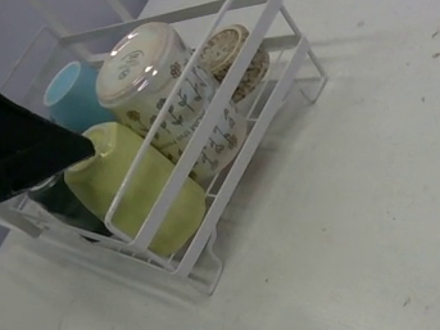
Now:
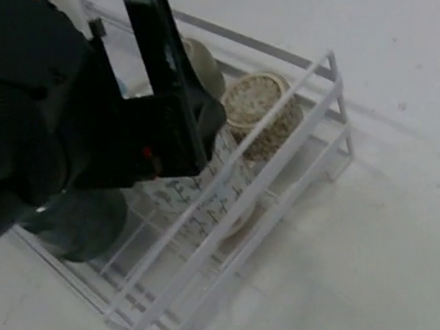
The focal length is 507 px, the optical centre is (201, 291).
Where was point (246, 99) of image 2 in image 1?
[213, 53]
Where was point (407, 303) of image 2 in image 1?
[404, 164]
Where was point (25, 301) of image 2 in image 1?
[74, 303]
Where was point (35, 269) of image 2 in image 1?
[80, 275]
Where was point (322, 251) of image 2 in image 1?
[316, 157]
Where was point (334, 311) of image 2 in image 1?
[338, 199]
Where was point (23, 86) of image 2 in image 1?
moved
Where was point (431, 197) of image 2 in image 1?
[404, 74]
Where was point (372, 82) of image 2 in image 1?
[331, 20]
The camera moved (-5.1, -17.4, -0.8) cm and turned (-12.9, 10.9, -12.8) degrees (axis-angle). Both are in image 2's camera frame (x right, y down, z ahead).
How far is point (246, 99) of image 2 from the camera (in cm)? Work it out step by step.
Same point in image 1: (213, 53)
Lens distortion: small
With the camera's turn undone = (213, 53) rotated by (12.9, -10.9, 12.8) degrees = (186, -107)
Disparity in y = -107 - 99 = -206 px
Pixels from centre = -107 - 291 = -398 px
Depth = (focal length · move down - pixels from centre · move ahead) / disparity = (507 · (-17.4) - (-398) · (-0.8)) / (-206) = (-8821.8 - 318.4) / (-206) = -9140.2 / (-206) = 44.4 cm
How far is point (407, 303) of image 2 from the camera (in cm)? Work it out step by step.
Same point in image 1: (404, 164)
Lens distortion: small
With the camera's turn undone = (404, 164) rotated by (12.9, -10.9, 12.8) degrees = (345, 86)
Disparity in y = 86 - 303 = -217 px
Pixels from centre = 86 - 291 = -205 px
Depth = (focal length · move down - pixels from centre · move ahead) / disparity = (507 · (-17.4) - (-205) · (-0.8)) / (-217) = (-8821.8 - 164) / (-217) = -8985.8 / (-217) = 41.4 cm
